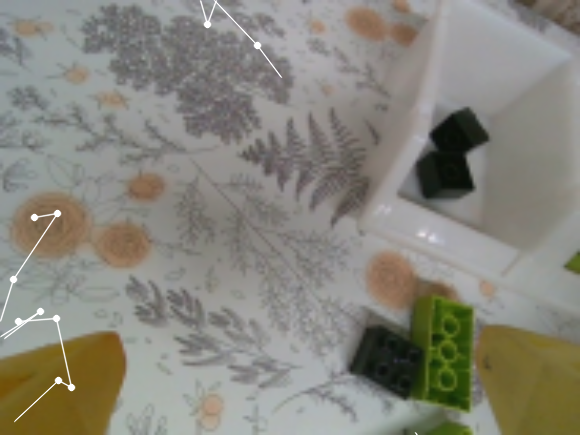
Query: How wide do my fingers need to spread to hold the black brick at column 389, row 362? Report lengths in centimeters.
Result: 3.6 cm
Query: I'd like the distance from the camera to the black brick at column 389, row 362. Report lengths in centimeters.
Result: 20.7 cm
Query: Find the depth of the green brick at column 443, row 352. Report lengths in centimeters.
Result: 22.5 cm
